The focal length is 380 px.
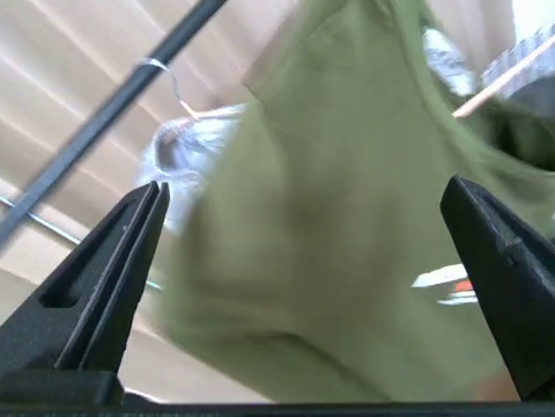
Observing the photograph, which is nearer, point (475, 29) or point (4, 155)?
point (4, 155)

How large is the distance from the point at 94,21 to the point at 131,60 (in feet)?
0.260

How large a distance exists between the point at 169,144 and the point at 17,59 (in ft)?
0.964

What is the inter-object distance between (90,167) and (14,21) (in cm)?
24.6

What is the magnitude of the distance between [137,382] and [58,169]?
0.655 metres

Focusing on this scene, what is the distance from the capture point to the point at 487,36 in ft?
4.121

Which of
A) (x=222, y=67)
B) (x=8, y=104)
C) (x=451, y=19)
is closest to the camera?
(x=8, y=104)

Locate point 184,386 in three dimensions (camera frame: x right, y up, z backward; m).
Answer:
(-0.242, -0.463, -0.979)

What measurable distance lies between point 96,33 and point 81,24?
2.4cm

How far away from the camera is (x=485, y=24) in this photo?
1.232 m

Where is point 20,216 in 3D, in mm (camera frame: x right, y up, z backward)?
(-265, -8, -385)

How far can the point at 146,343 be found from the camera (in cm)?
91.6

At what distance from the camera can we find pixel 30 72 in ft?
1.925

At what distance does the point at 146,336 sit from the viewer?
3.032ft

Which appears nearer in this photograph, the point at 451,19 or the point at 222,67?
the point at 222,67

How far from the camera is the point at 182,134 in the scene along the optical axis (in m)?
0.511

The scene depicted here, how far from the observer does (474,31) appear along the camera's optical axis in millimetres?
1211

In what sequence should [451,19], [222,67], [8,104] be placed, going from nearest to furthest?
[8,104] → [222,67] → [451,19]

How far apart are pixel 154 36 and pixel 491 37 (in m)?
1.159

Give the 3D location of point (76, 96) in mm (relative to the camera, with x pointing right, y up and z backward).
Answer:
(-339, 189, -635)

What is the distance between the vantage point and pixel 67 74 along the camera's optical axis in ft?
2.023

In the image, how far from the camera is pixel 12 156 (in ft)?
1.985

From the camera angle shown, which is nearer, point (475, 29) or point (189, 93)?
point (189, 93)
